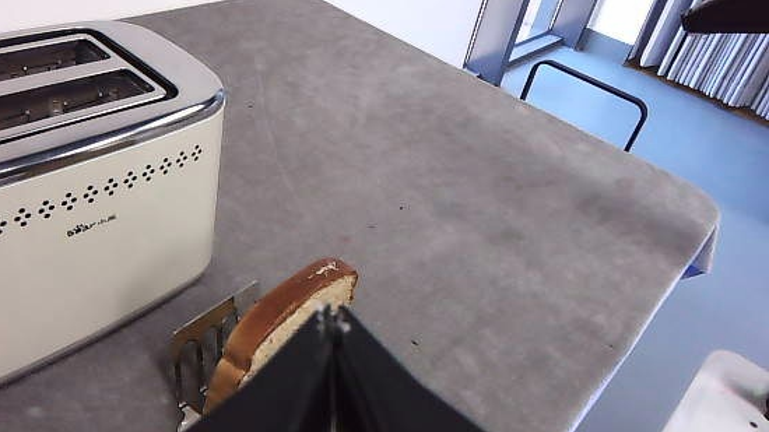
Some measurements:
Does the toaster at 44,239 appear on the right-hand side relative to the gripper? no
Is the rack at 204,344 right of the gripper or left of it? left
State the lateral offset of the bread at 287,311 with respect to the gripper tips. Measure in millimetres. left 24 mm
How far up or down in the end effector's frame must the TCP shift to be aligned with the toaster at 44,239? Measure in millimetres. down 80 mm
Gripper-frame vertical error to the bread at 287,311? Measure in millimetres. down 104 mm
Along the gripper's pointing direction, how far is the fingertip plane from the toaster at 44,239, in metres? 0.223 m
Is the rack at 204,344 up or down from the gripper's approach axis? down
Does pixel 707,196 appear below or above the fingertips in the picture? above
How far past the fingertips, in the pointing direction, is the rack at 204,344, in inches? 11.6 in
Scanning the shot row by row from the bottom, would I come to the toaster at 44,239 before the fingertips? no
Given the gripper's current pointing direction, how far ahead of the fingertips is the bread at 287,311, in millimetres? 184 mm
